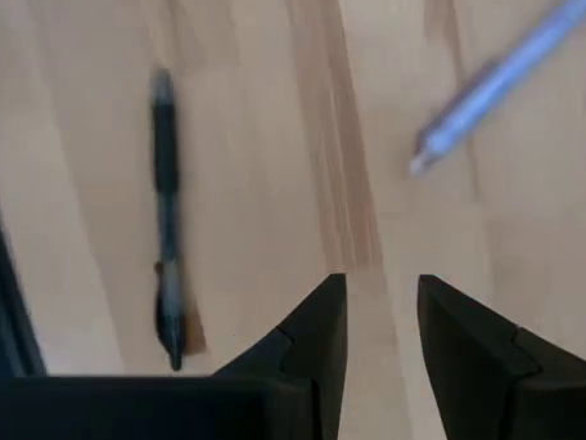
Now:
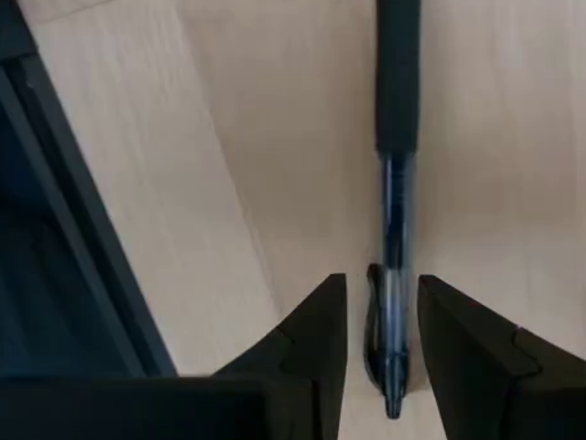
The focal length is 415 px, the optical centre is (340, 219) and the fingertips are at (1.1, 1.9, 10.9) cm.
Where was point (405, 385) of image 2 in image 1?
[183, 346]
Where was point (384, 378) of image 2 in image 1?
[167, 341]
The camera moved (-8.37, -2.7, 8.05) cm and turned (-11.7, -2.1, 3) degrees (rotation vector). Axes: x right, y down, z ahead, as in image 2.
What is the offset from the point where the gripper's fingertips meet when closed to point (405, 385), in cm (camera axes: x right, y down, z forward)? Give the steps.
Match in image 1: (183, 346)
Lens distortion: small
Without the rotation = (183, 346) rotated by (11.7, 2.1, -3) degrees = (211, 264)
Shift in x = 211 - 405 = -194 px
Pixels from centre = 211 - 340 = -129 px
Depth = (focal length · move right - pixels from centre · move ahead) / shift = (415 · (-8.37) - (-129) · 8.05) / (-194) = (-3473.55 - (-1038.45)) / (-194) = -2435.1 / (-194) = 12.6 cm
Right of the camera = (x - centre x) · depth / focal length = (405 - 340) · 12.6 / 415 = 2.0 cm
Down from the camera = (y - centre y) · depth / focal length = (385 - 219) · 12.6 / 415 = 5.0 cm
From the fingertips = (right, down, depth) - fingertips = (2.0, 5.0, 12.6) - (1.1, 1.9, 10.9) = (0.9, 3.1, 1.7) cm
Between the fingers? no
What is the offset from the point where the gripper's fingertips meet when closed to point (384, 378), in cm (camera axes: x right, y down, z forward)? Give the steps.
Match in image 1: (167, 341)
Lens distortion: small
Without the rotation = (167, 341) rotated by (11.7, 2.1, -3) degrees = (195, 260)
Shift in x = 195 - 384 = -189 px
Pixels from centre = 195 - 340 = -145 px
Depth = (focal length · move right - pixels from centre · move ahead) / shift = (415 · (-8.37) - (-145) · 8.05) / (-189) = (-3473.55 - (-1167.25)) / (-189) = -2306.3 / (-189) = 12.2 cm
Right of the camera = (x - centre x) · depth / focal length = (384 - 340) · 12.2 / 415 = 1.3 cm
Down from the camera = (y - centre y) · depth / focal length = (378 - 219) · 12.2 / 415 = 4.7 cm
From the fingertips = (right, down, depth) - fingertips = (1.3, 4.7, 12.2) - (1.1, 1.9, 10.9) = (0.2, 2.8, 1.3) cm
Between the fingers? no
